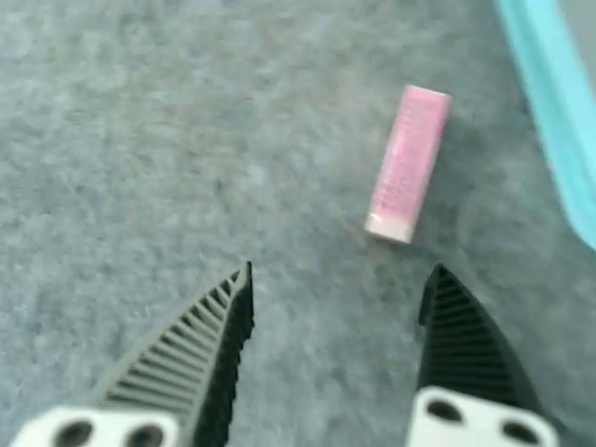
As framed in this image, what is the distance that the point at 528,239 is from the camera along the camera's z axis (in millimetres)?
163

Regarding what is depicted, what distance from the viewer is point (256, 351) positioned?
0.17 meters

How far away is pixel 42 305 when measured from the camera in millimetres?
185

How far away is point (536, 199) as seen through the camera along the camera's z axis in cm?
16.4

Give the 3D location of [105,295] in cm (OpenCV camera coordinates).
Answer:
(-8.3, 3.0, 18.2)

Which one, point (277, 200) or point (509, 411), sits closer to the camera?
point (509, 411)

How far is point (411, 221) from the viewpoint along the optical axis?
15.6cm

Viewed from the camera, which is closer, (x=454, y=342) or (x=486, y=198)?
(x=454, y=342)

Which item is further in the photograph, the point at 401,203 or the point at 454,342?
the point at 401,203

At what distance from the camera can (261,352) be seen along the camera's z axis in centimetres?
17.0

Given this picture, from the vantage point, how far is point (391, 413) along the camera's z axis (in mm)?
162

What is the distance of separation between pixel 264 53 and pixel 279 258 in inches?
3.57

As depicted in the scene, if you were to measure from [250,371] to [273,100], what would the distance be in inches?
4.50

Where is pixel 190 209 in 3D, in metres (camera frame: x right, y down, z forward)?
(-0.046, -0.007, 0.181)

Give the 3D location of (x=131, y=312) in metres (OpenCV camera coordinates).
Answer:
(-0.070, 0.037, 0.180)

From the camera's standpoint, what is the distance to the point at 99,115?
0.632 ft

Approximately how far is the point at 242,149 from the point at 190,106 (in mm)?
32

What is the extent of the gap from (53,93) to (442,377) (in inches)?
8.01

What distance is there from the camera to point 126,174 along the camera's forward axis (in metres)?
0.19

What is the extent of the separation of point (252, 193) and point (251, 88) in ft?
0.15

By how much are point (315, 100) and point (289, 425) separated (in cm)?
13.3
